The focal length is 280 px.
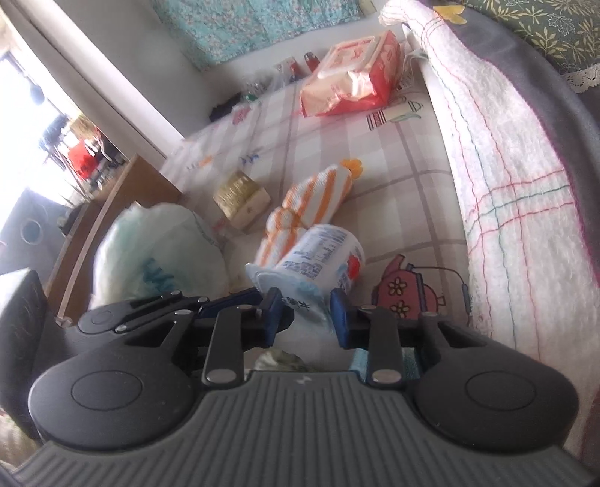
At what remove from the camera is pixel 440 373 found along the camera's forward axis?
0.054 metres

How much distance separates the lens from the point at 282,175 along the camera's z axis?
1.242 feet

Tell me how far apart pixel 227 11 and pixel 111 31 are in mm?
826

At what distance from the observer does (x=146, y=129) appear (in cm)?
170.3

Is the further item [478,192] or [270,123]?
[270,123]

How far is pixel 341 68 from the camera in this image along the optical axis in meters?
0.358

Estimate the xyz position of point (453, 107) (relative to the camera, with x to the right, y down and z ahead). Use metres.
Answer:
(0.135, -0.113, 0.211)

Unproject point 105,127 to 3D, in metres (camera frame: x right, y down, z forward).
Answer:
(-1.370, -0.714, 1.466)

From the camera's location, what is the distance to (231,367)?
60 millimetres

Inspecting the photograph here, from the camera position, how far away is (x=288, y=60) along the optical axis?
1579 mm

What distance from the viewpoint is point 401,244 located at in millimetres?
229

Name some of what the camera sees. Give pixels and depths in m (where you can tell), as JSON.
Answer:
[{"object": "cup", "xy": [319, 258]}, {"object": "green floral cloth", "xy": [279, 357], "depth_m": 0.196}, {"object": "cardboard box", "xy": [113, 210], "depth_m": 0.390}, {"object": "towel", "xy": [311, 198], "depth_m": 0.262}]

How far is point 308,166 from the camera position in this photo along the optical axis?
1.185ft

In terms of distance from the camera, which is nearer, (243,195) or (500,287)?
(500,287)

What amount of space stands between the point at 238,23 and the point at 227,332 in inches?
72.53

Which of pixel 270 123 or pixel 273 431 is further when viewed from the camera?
pixel 270 123

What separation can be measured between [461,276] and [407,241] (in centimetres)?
5.8

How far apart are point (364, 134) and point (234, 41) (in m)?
1.612
